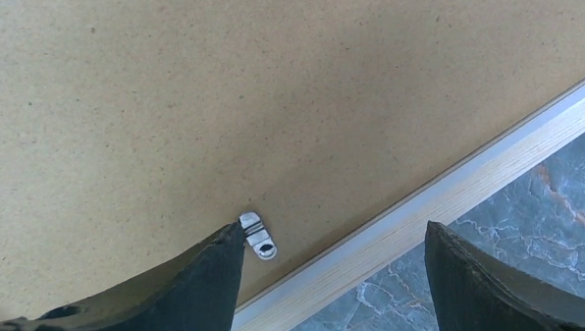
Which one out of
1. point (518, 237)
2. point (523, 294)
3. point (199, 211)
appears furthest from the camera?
point (518, 237)

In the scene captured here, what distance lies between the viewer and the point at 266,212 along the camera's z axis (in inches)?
6.22

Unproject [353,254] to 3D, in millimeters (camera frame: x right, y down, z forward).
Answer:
(24, 35, 163)

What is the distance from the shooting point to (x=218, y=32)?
13.5 centimetres

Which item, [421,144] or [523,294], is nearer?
[523,294]

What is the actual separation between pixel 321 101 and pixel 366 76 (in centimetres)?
1.9

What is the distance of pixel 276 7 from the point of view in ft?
0.45

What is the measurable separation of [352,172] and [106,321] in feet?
0.36

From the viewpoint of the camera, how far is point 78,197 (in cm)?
14.1

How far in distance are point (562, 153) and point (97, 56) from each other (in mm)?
202

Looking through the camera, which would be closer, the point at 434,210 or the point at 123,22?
the point at 123,22

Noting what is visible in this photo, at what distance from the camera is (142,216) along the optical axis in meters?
0.15

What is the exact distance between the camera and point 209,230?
155mm

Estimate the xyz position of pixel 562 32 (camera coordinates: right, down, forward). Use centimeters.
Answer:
(11.1, -5.4, 16.4)

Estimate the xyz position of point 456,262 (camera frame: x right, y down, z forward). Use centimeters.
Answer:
(4.2, 2.5, 10.3)

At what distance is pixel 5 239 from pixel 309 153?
10.0 centimetres

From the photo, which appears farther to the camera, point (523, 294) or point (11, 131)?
point (11, 131)

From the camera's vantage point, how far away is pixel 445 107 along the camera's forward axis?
162mm

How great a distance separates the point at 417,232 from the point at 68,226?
0.12 metres

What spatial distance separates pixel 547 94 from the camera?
171mm

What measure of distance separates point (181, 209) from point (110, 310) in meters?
0.07

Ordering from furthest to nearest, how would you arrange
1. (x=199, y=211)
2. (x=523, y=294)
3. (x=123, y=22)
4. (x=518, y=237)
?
1. (x=518, y=237)
2. (x=199, y=211)
3. (x=123, y=22)
4. (x=523, y=294)

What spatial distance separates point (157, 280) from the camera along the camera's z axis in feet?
0.31
